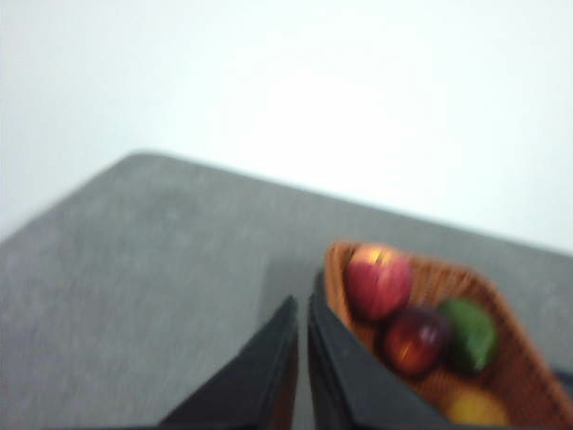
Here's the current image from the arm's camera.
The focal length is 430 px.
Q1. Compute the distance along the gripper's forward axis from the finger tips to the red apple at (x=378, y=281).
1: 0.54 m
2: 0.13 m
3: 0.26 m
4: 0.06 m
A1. 3

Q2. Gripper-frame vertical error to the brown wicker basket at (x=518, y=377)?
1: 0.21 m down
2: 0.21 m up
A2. 1

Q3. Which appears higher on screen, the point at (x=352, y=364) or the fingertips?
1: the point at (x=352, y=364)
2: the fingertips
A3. 2

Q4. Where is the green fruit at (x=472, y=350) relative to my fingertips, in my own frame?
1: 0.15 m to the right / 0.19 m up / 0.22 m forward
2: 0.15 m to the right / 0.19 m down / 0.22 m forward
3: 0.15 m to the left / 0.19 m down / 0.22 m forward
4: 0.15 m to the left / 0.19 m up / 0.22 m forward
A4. 2

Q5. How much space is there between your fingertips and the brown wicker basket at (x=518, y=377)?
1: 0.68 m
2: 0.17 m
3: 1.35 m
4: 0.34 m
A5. 4

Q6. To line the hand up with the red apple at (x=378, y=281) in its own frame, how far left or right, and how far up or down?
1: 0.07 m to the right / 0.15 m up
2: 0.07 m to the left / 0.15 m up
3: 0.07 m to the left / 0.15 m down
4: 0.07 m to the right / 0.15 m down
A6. 4

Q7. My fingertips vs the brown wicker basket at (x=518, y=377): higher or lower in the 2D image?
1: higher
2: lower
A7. 1

